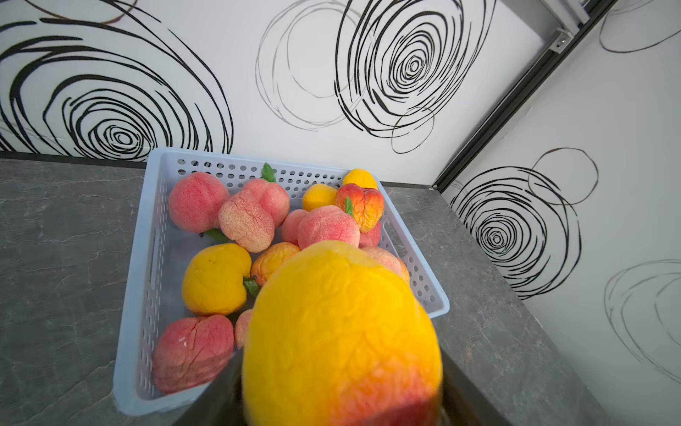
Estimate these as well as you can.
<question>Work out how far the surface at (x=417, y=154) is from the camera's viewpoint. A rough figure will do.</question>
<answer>Close to 26 in.</answer>
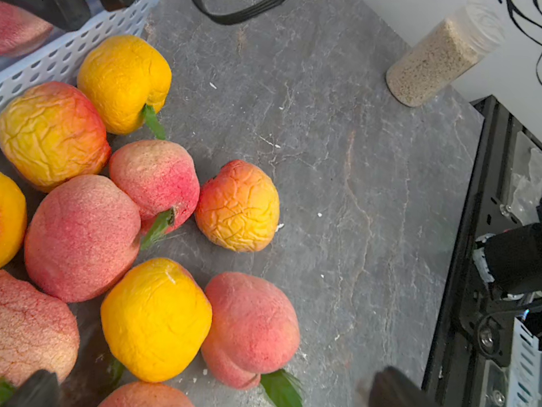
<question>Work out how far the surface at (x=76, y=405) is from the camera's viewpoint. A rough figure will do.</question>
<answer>Close to 9 in.</answer>
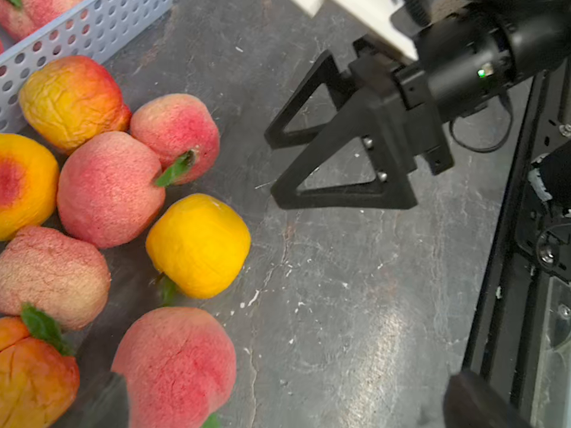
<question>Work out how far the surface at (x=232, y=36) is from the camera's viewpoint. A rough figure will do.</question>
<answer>Close to 16 in.</answer>
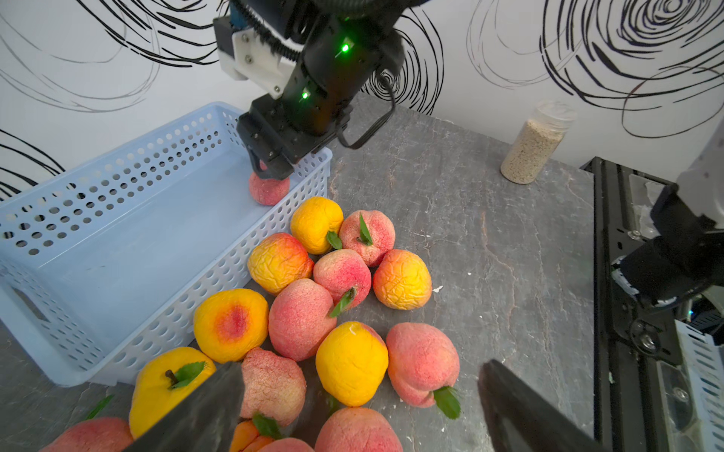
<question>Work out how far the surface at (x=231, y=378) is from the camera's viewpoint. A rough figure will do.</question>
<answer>Close to 3 in.</answer>
